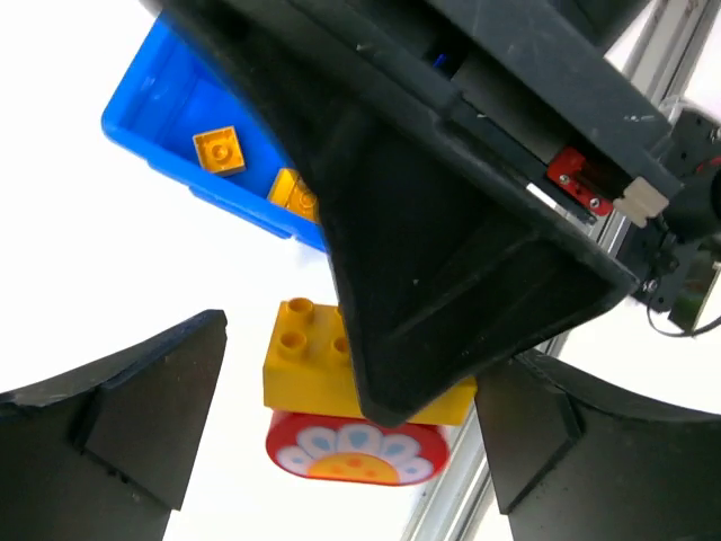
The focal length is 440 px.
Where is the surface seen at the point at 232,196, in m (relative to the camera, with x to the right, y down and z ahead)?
(-0.083, -0.051, 0.287)

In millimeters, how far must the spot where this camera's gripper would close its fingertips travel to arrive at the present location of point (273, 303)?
230

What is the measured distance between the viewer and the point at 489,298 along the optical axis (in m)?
0.10

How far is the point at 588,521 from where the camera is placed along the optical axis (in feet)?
0.24

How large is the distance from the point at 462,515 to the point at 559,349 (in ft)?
0.57

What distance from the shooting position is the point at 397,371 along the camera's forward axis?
11.4cm

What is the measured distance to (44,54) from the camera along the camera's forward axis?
34.7 centimetres

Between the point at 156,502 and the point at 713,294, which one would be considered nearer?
the point at 156,502

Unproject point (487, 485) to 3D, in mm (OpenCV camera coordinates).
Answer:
(115, 192, 401)

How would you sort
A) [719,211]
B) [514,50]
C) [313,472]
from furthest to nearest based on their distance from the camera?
[719,211] → [313,472] → [514,50]

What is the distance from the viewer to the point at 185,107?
356mm

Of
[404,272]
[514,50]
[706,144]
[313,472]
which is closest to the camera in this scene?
[514,50]

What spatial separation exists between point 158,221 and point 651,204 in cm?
35.1

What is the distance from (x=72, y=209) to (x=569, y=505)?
1.274 feet

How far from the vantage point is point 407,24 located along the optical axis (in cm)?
6.6

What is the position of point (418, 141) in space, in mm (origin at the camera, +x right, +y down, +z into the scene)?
(10, -22, 73)

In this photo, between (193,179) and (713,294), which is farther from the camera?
(713,294)

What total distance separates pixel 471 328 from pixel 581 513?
0.04 meters

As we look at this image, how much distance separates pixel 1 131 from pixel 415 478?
0.40 metres

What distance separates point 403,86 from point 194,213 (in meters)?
0.33

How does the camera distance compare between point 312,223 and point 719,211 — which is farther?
point 719,211

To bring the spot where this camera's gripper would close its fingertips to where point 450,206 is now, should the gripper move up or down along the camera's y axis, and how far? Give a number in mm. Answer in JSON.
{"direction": "up", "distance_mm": 30}

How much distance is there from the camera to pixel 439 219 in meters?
0.09

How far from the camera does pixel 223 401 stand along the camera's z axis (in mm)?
360

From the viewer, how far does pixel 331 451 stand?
0.15m

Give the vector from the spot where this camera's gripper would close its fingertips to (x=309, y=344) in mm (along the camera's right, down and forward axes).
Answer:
(-9, 4, -19)

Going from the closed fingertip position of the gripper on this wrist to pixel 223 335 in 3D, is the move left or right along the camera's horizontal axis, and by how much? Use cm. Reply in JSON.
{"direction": "left", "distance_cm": 4.1}
